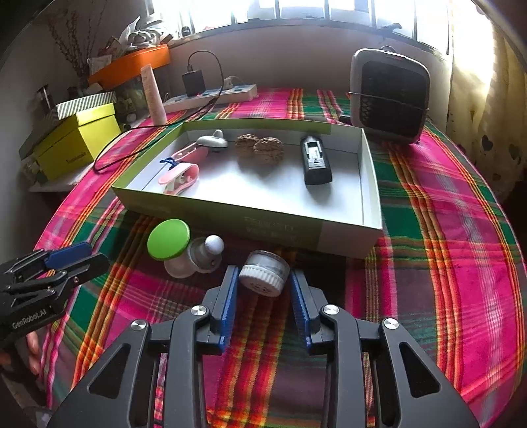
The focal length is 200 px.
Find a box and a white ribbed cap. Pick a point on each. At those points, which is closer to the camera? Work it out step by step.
Box: at (236, 197), depth ≈ 18.5 cm
White ribbed cap: at (257, 278), depth ≈ 10.5 cm
Comparison: 10.5 < 18.5
Closer to the camera: white ribbed cap
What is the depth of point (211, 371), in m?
0.094
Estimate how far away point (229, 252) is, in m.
0.149
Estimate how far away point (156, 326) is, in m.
0.070
